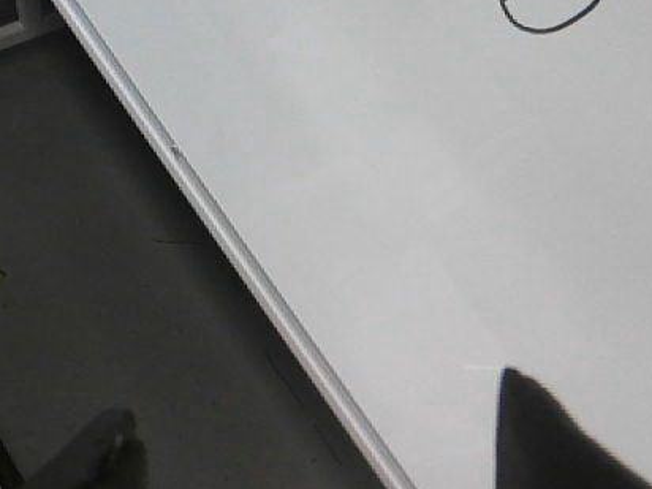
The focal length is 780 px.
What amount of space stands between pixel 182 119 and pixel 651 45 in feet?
0.941

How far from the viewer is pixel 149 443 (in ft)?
3.659

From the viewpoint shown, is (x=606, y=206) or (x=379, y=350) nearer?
(x=606, y=206)

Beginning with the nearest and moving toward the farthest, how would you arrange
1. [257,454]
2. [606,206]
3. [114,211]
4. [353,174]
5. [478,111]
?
1. [606,206]
2. [478,111]
3. [353,174]
4. [257,454]
5. [114,211]

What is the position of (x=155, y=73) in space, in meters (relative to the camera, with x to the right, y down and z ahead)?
(-0.113, -0.113, 0.515)

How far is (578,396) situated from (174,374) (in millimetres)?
857

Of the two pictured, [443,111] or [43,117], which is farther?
[43,117]

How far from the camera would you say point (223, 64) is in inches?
18.96

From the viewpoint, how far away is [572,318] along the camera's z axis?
38.6cm

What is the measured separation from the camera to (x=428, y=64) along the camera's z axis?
406 millimetres

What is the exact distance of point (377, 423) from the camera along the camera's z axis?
1.514 feet

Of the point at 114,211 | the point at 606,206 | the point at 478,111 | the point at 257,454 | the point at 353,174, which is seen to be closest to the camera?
the point at 606,206

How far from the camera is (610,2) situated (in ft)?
1.157

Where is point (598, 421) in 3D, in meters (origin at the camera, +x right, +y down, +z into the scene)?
(0.134, 0.087, 0.387)

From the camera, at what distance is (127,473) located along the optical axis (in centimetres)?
10.2

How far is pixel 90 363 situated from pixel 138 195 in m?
0.283

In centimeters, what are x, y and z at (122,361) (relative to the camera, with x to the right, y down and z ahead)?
(-30.3, 17.4, 115.5)

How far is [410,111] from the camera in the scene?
1.367 ft

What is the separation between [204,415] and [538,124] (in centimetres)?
87.5

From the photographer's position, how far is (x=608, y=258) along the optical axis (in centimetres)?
37.2

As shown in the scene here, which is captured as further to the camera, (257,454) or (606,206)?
(257,454)

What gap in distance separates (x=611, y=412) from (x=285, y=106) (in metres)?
0.243

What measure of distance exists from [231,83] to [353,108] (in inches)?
3.53
